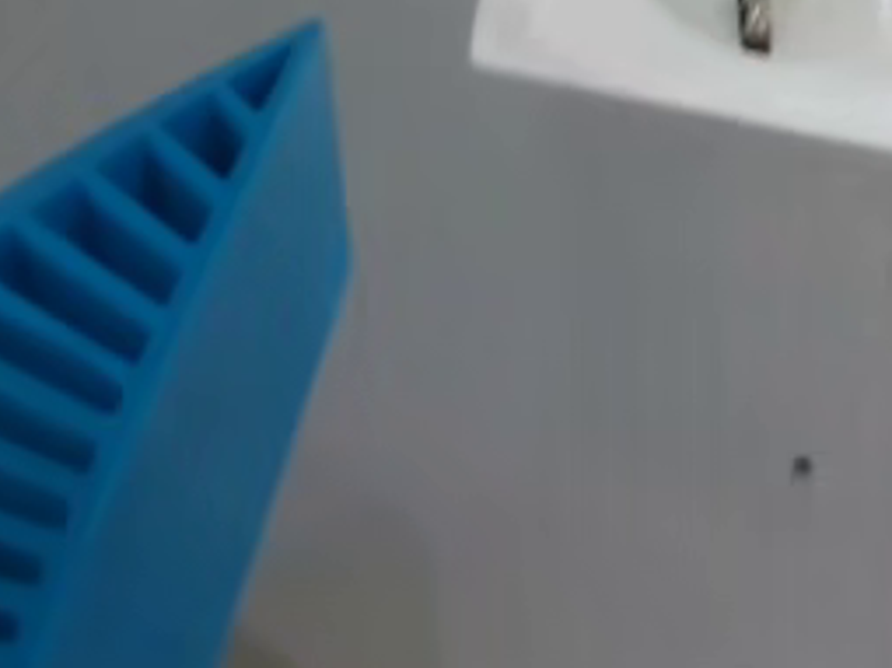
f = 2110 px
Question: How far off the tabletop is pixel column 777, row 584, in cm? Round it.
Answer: 0

